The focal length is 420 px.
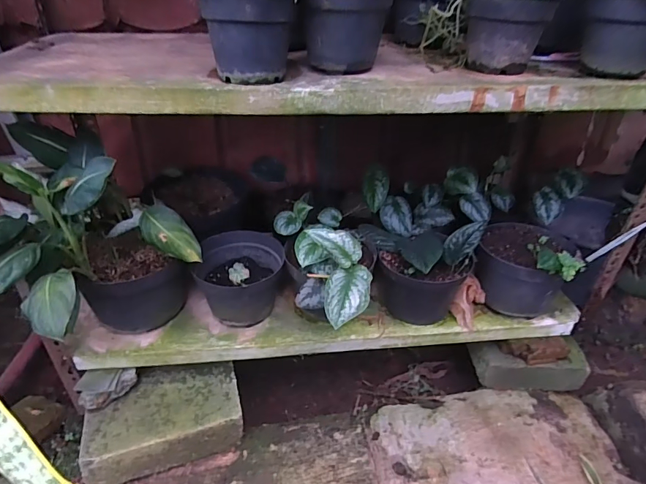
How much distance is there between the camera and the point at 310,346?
779 mm

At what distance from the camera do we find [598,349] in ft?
3.76

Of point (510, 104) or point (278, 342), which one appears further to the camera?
point (278, 342)

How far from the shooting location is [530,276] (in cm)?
76.8

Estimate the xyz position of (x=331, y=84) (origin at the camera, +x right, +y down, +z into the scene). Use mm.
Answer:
(11, -206, 544)

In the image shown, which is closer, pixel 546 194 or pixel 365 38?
pixel 365 38

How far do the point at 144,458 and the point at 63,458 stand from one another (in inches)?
7.80

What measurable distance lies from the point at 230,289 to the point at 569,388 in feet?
2.36

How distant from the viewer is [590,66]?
0.63m

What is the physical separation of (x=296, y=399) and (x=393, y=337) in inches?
12.67

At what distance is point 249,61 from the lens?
502 millimetres

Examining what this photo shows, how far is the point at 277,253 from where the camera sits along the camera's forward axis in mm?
846

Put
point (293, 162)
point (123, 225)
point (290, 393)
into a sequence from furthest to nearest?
1. point (293, 162)
2. point (290, 393)
3. point (123, 225)

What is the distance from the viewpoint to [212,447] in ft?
2.41

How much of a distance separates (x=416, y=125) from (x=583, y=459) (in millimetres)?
819

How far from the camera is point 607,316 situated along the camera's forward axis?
1146mm

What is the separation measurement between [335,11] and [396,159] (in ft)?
2.27

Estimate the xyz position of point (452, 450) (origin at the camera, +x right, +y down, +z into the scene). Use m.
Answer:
(0.240, 0.386, 0.775)

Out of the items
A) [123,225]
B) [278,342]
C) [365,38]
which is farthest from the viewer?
[278,342]

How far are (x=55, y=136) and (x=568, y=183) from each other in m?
0.91

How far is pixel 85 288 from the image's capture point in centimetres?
64.7

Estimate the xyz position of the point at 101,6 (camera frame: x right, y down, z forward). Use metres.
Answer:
(-0.474, -0.502, 0.879)

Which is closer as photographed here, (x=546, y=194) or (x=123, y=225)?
(x=123, y=225)
